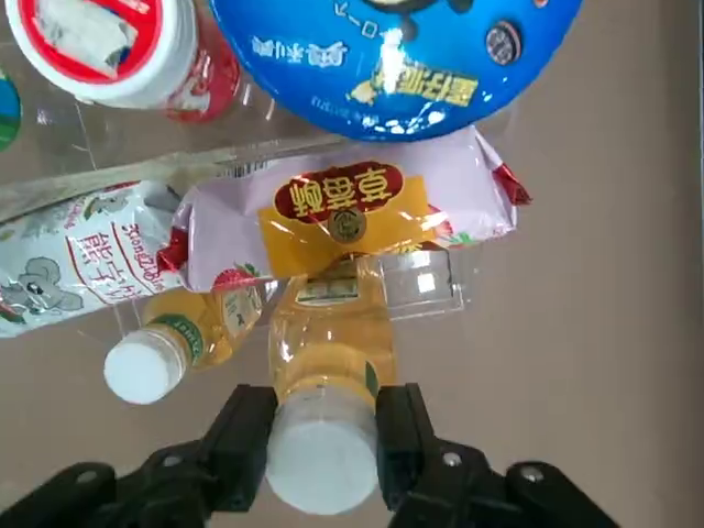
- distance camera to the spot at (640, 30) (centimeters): 34.2
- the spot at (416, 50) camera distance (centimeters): 11.0
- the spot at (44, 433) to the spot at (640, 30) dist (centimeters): 66.3
